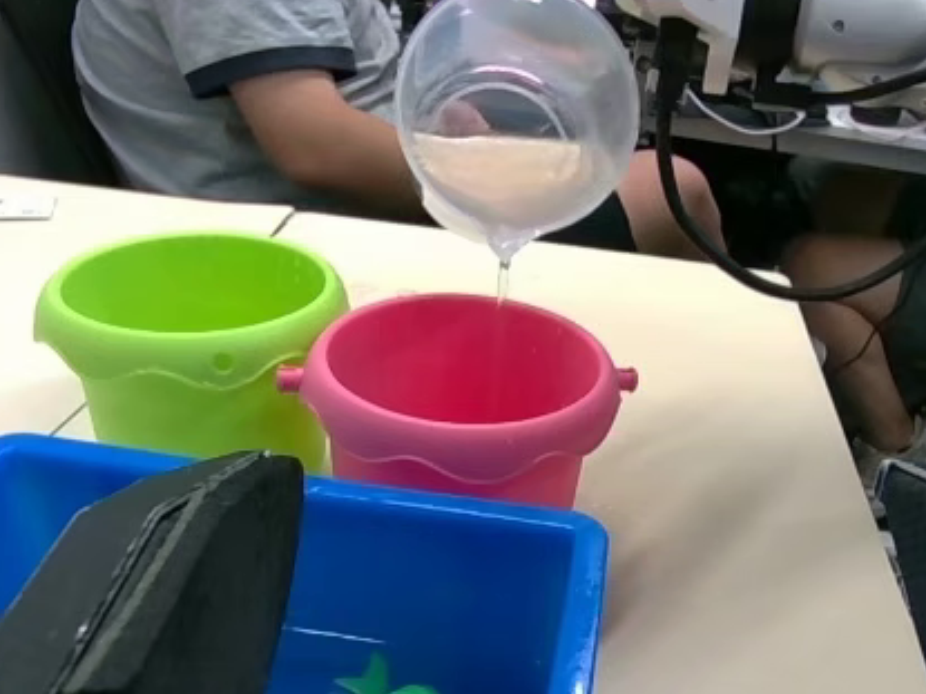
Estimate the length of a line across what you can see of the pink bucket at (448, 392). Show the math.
True span: about 12.1 cm
Endpoints: (279, 370), (613, 415)
Span in pixels = sqrt((613 - 279)^2 + (415 - 370)^2) = 337 px
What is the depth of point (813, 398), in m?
0.516
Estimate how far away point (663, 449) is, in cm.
45.1
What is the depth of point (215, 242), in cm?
39.6
